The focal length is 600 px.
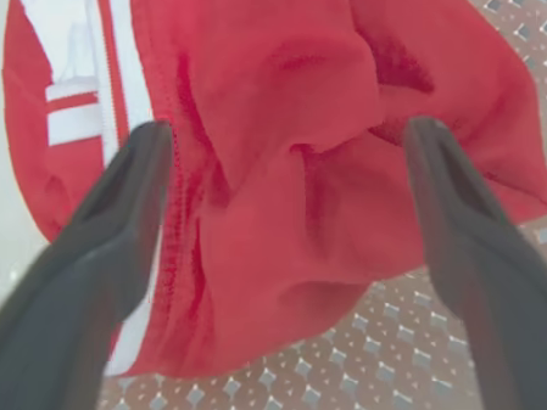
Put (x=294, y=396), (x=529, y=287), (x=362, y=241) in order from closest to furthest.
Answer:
(x=529, y=287) < (x=362, y=241) < (x=294, y=396)

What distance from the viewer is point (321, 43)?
15.6cm

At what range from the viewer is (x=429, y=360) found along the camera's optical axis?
0.674ft

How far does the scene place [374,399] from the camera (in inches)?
7.75

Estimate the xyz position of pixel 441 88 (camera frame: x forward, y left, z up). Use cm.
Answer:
(17.9, -5.1, 3.5)

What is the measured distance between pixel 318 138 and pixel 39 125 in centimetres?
8.5

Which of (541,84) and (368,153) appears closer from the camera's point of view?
(368,153)

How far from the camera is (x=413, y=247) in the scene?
0.161 metres

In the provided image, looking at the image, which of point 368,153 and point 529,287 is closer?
point 529,287

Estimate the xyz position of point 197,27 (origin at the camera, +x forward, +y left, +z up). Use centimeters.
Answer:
(15.5, 2.0, 4.6)

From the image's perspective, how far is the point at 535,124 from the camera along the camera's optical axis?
187 millimetres

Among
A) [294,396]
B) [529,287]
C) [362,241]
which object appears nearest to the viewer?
[529,287]

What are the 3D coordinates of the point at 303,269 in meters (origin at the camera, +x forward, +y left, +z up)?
(0.155, -0.008, -0.016)

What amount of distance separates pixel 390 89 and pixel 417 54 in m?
0.015

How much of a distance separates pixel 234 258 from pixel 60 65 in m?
0.074

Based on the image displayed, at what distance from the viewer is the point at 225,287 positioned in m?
0.158

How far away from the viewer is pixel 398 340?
0.720 feet

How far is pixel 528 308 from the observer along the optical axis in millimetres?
70

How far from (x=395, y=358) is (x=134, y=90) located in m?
0.124

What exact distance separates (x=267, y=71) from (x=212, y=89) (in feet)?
0.050

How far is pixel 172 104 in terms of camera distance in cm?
15.8

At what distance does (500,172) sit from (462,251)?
0.367 ft

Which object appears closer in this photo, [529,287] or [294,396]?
[529,287]
